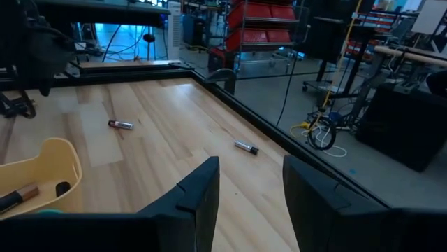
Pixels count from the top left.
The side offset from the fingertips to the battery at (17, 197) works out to 22.9 centimetres to the left.
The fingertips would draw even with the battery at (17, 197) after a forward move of 10.0 centimetres.
